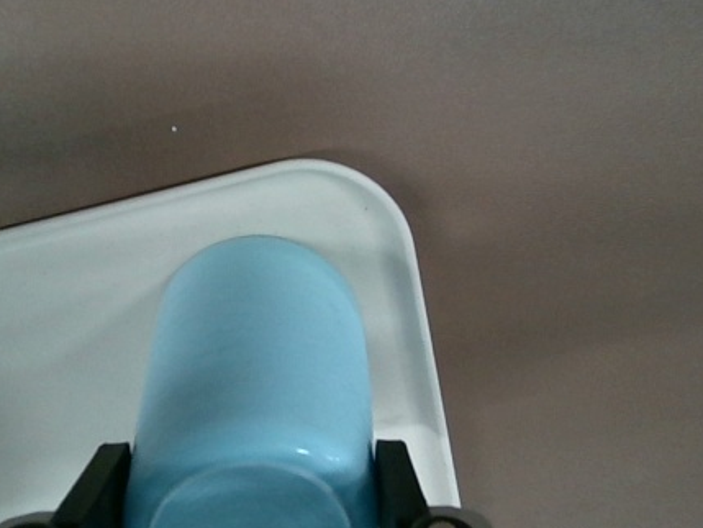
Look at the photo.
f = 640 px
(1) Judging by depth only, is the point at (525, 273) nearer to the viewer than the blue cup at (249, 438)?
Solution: no
